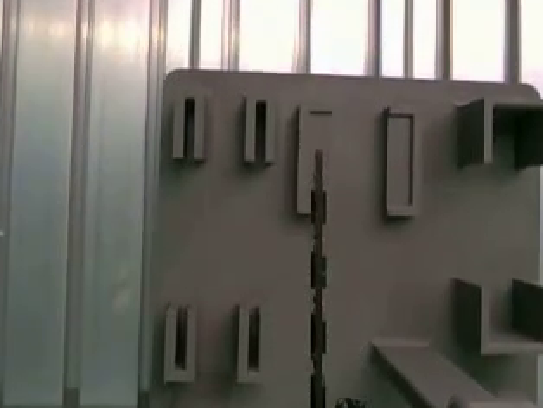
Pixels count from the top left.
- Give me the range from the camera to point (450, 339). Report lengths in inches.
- Around 14.7 inches
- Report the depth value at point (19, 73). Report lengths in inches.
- Around 14.3 inches
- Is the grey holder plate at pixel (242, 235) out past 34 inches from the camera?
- Nope
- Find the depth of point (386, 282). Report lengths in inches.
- Around 14.6 inches
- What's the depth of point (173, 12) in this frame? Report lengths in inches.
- Around 14.5 inches
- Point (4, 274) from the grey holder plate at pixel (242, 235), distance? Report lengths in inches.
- Around 5.0 inches
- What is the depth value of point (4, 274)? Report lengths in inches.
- Around 14.4 inches
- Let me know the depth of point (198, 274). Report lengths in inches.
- Around 14.4 inches
